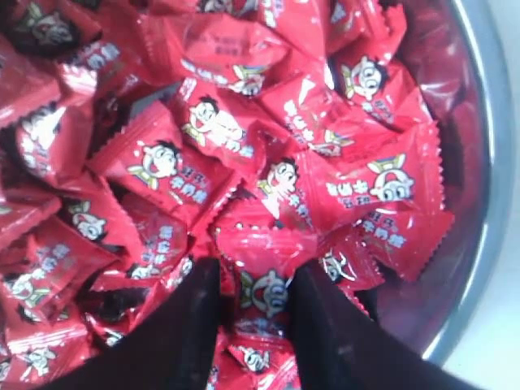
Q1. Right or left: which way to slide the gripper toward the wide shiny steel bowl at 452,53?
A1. right

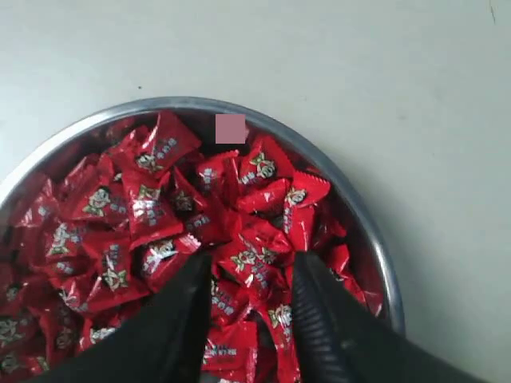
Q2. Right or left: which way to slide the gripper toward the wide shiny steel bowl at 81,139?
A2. left

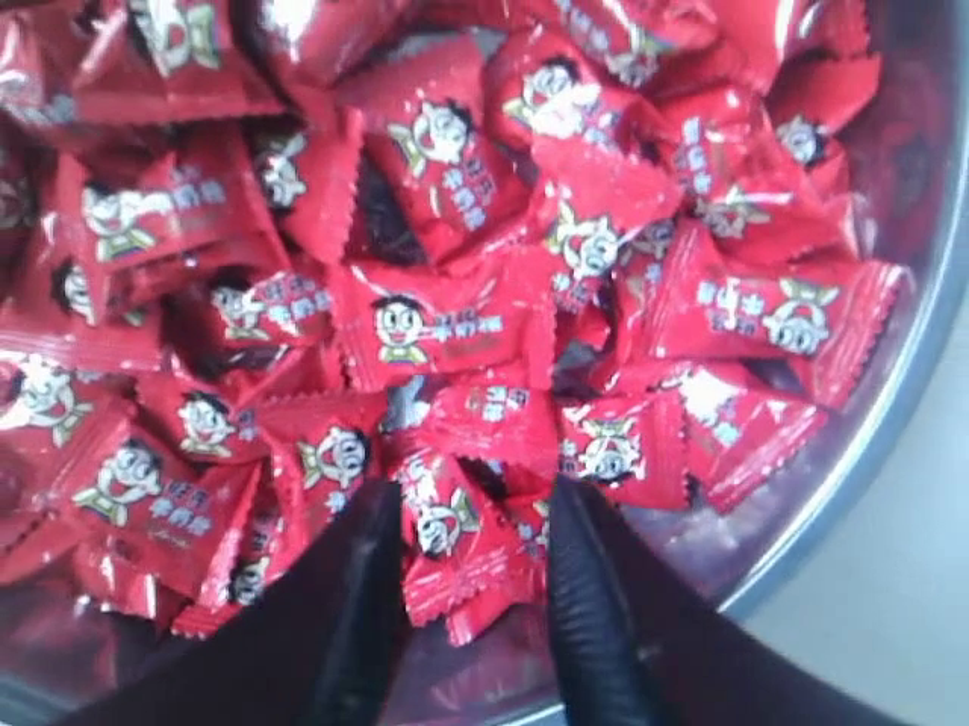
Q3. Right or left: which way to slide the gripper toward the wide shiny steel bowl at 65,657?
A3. left

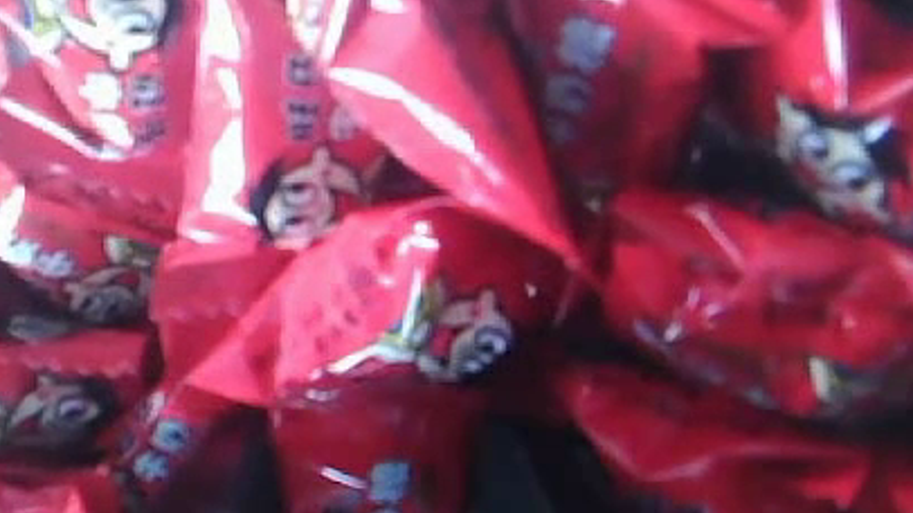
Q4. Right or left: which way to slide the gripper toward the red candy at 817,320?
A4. right

